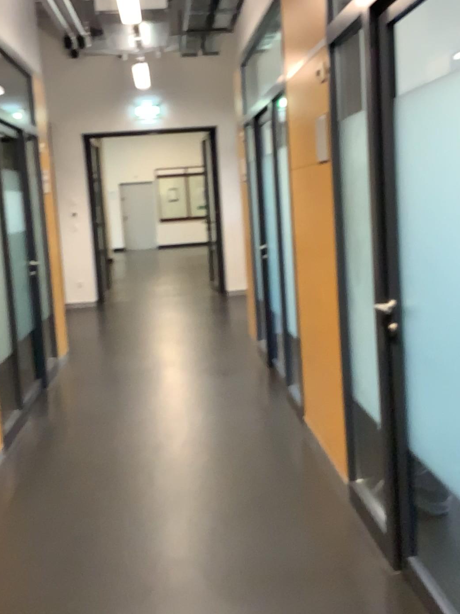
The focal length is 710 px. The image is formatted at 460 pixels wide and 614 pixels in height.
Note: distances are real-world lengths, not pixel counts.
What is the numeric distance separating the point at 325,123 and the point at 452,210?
1320 millimetres

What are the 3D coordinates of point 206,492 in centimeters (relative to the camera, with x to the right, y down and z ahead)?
(-12, 90, 353)

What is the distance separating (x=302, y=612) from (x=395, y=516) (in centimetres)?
50

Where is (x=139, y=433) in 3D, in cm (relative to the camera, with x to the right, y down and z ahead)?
(-56, 77, 445)

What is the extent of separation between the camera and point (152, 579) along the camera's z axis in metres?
2.78

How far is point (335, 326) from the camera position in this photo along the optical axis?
3.43 metres

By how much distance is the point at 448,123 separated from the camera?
1937 mm

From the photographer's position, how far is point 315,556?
2877 mm

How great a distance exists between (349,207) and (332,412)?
3.63ft

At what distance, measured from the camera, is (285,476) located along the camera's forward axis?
145 inches

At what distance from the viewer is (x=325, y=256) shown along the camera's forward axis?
11.0ft

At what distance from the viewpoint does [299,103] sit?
328cm

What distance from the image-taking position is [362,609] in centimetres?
251

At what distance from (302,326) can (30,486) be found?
163cm

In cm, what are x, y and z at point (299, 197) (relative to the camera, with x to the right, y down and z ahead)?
(33, -52, 339)

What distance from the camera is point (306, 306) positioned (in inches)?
140
